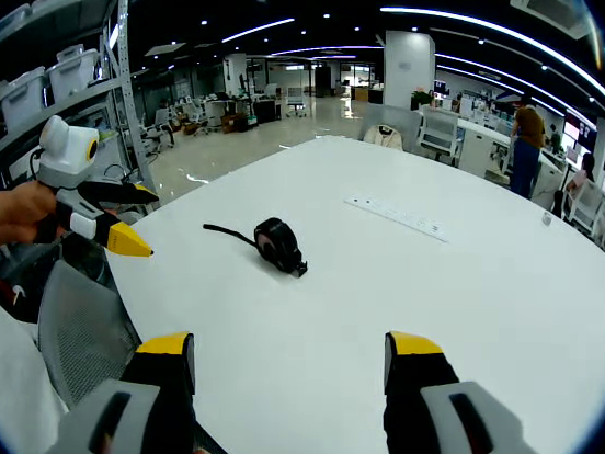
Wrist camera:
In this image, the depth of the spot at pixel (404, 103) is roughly 15 ft.
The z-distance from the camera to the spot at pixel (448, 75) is 14 ft.
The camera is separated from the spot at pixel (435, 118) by 8 ft.
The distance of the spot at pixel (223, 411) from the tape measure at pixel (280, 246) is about 1 ft.
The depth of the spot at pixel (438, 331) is 1 ft.
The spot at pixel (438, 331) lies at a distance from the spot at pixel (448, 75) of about 23 ft.
